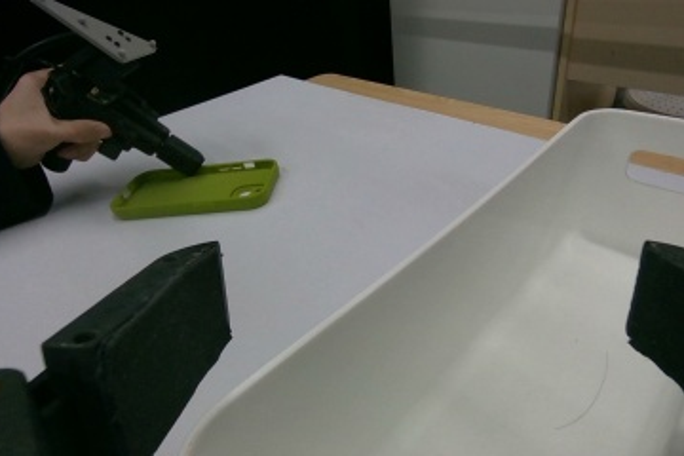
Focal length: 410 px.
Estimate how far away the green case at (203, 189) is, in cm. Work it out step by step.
True size ≈ 15.9 cm
Opposite edges: (114, 199), (274, 182)
Apparent size = √((274 − 114)² + (199 − 182)²) = 161 px
Distance from the camera = focal length × true size ÷ apparent size = 410 × 15.9 ÷ 161 = 40.5 cm
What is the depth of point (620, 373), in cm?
20.9
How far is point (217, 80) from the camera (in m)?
1.186
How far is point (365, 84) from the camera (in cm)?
68.9
